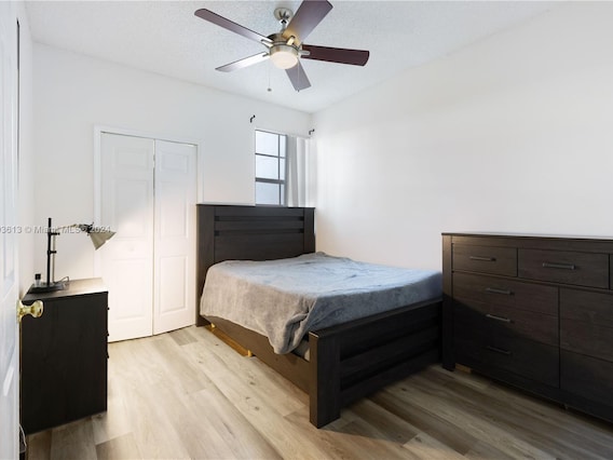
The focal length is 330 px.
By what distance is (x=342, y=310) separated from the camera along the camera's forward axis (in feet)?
6.89

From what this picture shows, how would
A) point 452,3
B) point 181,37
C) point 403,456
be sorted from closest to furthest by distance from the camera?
point 403,456 < point 452,3 < point 181,37

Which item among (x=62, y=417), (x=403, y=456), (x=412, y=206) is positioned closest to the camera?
(x=403, y=456)

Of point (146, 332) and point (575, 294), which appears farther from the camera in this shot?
point (146, 332)

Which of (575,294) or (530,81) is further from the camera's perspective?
(530,81)

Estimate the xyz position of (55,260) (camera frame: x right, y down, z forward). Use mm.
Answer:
(-2229, 274, 2978)

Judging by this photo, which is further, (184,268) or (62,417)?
(184,268)

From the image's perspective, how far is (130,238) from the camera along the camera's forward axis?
3332 millimetres

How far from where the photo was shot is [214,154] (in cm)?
388

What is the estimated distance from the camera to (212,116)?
12.7 ft

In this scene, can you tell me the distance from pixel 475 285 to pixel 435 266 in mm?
759

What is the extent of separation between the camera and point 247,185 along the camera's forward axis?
4.14 metres

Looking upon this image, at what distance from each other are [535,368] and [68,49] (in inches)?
179

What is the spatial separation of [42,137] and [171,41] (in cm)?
140

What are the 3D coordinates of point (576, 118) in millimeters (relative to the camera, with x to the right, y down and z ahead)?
(1929, -796, 2258)

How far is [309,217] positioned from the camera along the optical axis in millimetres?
4587

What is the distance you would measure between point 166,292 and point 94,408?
158cm

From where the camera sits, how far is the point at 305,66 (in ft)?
10.9

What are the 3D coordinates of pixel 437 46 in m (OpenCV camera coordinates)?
(1.19, -1.65, 2.90)

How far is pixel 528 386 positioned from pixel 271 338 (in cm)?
173

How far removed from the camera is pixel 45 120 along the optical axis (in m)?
2.94

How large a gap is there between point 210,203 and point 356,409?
2655 mm

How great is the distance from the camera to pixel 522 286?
213 centimetres
